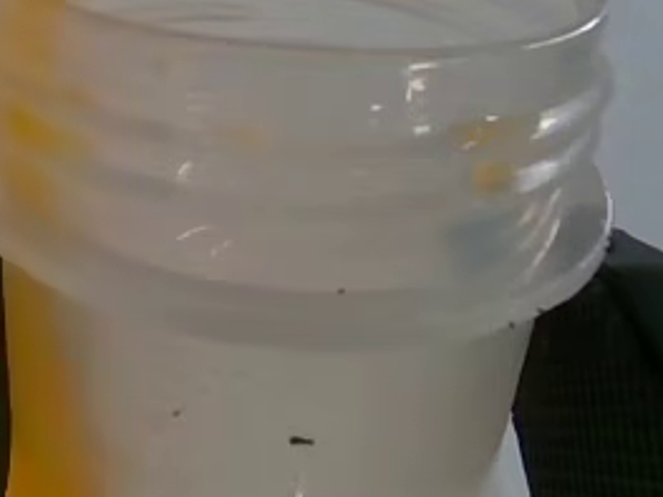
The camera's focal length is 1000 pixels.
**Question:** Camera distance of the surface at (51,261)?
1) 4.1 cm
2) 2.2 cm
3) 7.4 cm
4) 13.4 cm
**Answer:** 3) 7.4 cm

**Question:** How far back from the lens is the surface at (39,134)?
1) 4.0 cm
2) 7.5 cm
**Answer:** 2) 7.5 cm

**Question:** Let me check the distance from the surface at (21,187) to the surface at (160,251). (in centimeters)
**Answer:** 1.3 cm

